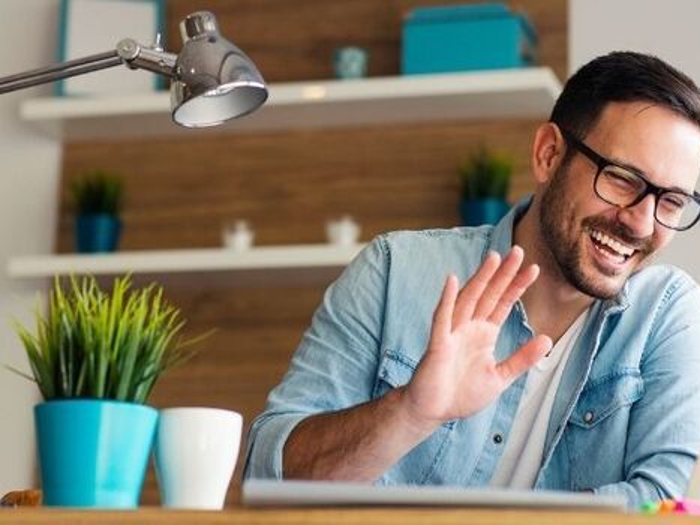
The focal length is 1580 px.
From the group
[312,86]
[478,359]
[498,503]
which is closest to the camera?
[498,503]

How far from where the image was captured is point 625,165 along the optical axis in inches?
89.8

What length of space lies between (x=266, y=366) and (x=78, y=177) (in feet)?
2.37

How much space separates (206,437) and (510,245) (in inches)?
36.7

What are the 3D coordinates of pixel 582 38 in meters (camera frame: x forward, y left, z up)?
(3.84, -0.57, 0.55)

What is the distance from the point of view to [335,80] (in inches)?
157

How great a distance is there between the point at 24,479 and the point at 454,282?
252 cm

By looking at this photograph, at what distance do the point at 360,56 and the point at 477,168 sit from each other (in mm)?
411

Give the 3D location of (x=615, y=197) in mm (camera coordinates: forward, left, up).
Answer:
(2298, -388, 95)

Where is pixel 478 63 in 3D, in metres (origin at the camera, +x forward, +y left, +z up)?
(3.73, -0.31, 0.47)

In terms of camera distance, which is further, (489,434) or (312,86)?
(312,86)

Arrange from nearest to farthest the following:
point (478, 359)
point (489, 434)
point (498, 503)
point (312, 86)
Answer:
1. point (498, 503)
2. point (478, 359)
3. point (489, 434)
4. point (312, 86)

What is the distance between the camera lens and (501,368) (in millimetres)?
1789

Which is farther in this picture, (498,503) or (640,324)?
(640,324)

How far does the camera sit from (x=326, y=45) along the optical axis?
13.3ft

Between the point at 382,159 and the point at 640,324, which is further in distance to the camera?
the point at 382,159

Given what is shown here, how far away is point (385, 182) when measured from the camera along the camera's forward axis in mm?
3946

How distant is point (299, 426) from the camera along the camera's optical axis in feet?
6.82

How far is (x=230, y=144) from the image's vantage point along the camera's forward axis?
4084mm

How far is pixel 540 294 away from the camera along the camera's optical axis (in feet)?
7.78

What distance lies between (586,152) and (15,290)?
214 cm

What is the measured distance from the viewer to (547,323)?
2.37 m

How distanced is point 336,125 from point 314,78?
5.3 inches
